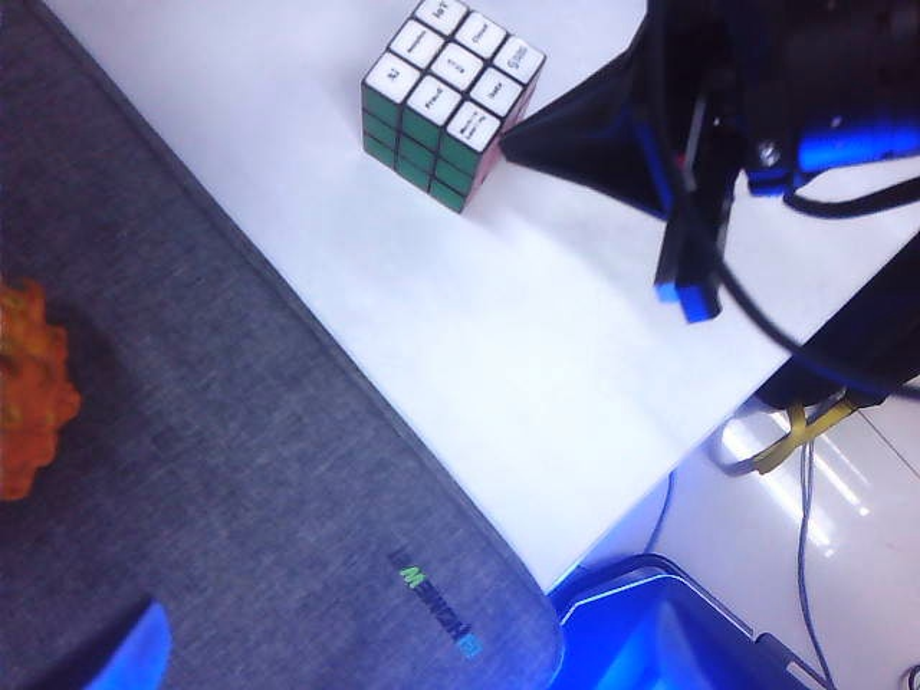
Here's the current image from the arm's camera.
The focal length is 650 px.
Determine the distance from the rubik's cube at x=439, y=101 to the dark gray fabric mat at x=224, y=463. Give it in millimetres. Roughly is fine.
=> around 168 millimeters
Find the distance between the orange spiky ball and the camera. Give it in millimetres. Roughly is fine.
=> around 219 millimeters
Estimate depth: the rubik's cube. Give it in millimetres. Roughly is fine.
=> around 265 millimeters
